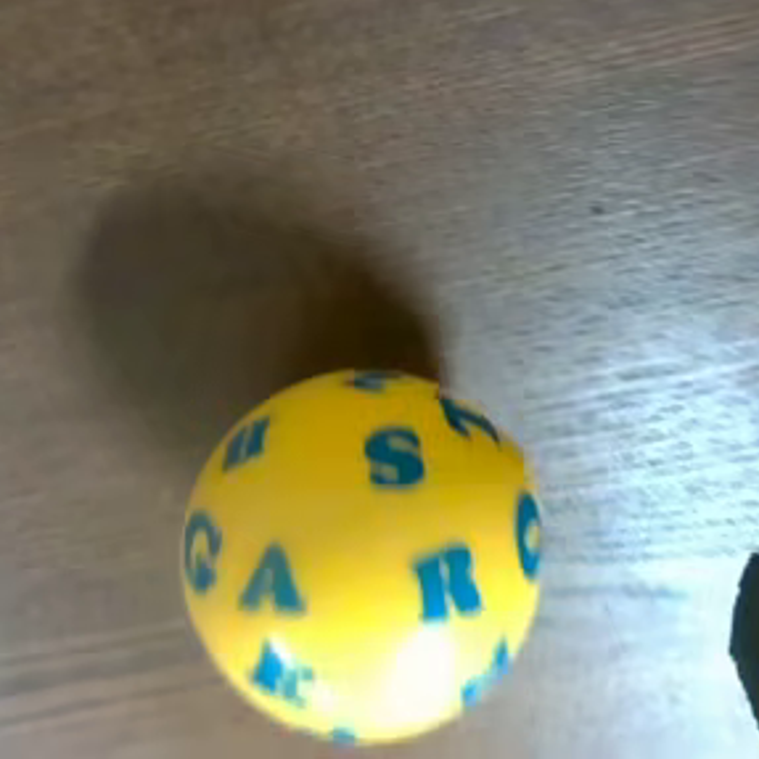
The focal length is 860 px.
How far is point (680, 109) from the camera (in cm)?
16.4
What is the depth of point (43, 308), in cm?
17.6
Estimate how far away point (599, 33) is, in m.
0.16
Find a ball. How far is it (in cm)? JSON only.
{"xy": [363, 524], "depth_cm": 13.2}
